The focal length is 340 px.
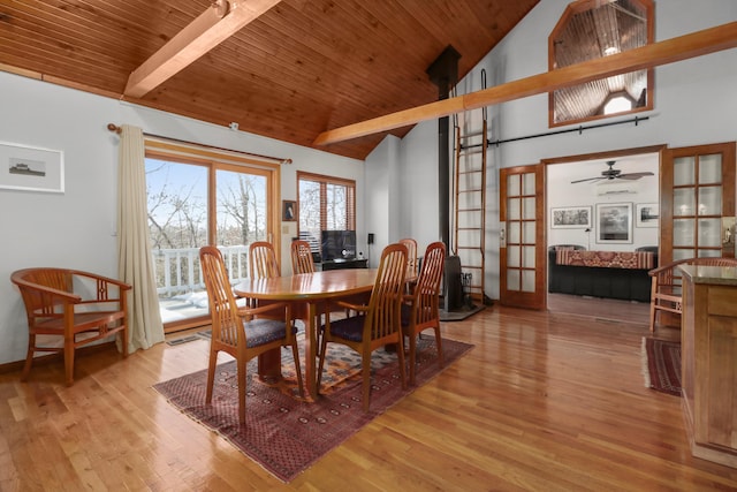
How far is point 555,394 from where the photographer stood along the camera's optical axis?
7.73 feet

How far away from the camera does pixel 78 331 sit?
2668mm

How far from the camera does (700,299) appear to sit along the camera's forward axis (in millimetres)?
1688

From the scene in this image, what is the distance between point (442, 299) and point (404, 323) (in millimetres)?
2407

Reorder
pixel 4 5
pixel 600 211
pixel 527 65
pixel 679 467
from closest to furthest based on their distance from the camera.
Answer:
pixel 679 467
pixel 4 5
pixel 527 65
pixel 600 211

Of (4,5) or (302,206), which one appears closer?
(4,5)

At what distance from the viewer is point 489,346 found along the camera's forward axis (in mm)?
3361

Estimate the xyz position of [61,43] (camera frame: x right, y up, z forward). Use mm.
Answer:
(-2527, 1669, 2805)

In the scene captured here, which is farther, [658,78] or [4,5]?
[658,78]

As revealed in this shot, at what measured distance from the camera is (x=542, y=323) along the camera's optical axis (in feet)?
13.7

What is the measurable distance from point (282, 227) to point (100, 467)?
3549mm

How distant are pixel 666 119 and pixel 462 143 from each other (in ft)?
8.24

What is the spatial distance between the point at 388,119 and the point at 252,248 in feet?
8.20

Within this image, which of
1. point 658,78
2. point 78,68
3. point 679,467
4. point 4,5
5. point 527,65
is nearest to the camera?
point 679,467

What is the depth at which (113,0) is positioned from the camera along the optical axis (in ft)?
8.61

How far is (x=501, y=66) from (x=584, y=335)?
4028mm

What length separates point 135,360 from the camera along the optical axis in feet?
10.2

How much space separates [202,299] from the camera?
186 inches

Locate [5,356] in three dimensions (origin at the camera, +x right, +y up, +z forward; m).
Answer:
(-3.02, -0.92, 2.83)

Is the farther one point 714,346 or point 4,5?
point 4,5

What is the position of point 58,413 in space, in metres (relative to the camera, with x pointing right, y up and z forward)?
(-1.97, -1.06, 2.16)

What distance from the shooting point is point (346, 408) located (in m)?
2.20

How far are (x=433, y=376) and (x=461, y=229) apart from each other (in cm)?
338
